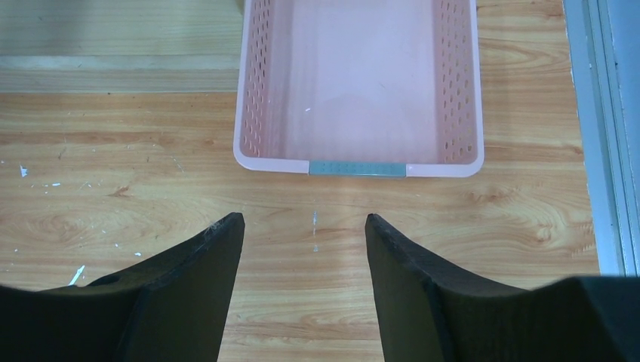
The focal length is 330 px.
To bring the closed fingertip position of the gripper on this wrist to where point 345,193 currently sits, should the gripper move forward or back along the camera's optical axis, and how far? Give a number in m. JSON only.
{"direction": "forward", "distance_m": 0.198}

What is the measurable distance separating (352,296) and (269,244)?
101 millimetres

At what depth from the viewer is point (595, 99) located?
1.252ft

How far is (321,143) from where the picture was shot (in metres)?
0.355

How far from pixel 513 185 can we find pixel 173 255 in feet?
1.166

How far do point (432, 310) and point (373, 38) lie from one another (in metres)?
0.370

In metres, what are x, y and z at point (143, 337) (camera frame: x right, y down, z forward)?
(-0.035, 0.032, 0.064)

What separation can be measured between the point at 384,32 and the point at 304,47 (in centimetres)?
9.5

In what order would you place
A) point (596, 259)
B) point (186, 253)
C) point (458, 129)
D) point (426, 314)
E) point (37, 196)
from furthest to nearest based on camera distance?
point (37, 196) → point (596, 259) → point (458, 129) → point (186, 253) → point (426, 314)

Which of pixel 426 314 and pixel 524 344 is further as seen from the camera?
pixel 426 314

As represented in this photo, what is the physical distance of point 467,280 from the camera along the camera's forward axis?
75 millimetres

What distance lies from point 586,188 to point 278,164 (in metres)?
0.329

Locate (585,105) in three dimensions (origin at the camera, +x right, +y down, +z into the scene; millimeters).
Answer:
(313, -85, 374)

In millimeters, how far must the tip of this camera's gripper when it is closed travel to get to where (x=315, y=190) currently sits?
200

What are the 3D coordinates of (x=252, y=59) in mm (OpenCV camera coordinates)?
(-61, -114, 306)

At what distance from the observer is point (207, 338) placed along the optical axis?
10.0cm

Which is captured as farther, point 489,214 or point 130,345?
point 489,214

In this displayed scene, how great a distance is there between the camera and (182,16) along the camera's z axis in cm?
38.5

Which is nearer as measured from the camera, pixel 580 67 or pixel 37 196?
pixel 37 196

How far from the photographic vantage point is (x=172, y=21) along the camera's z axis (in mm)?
384

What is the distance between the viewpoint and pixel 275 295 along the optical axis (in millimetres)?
331

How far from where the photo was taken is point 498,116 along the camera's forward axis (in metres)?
0.359

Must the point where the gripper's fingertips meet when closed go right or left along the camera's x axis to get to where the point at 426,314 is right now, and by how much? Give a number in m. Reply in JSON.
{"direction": "right", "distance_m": 0.028}

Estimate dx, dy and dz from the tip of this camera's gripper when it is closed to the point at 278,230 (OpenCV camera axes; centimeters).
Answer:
(-3.5, 3.5, 19.3)

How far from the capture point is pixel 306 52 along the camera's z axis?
375mm

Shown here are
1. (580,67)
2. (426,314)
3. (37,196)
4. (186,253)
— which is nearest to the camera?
(426,314)

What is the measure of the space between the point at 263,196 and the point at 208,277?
0.250 metres
